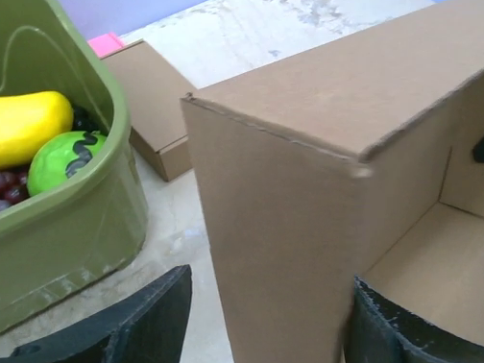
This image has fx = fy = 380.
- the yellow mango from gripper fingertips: 29.8 centimeters
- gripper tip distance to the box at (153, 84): 37.6 centimeters
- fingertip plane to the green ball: 14.7 centimeters
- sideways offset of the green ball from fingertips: left: 15.5 centimeters
